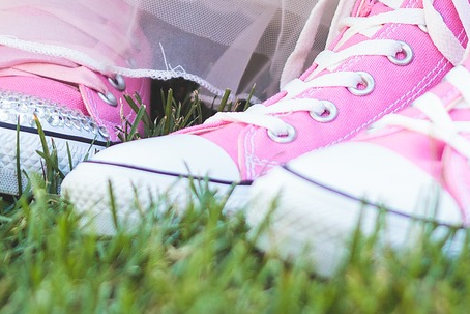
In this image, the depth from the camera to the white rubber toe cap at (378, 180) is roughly 57.7 cm.
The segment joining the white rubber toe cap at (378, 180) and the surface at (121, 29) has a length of 23.8 cm.
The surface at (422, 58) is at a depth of 70.0 cm.
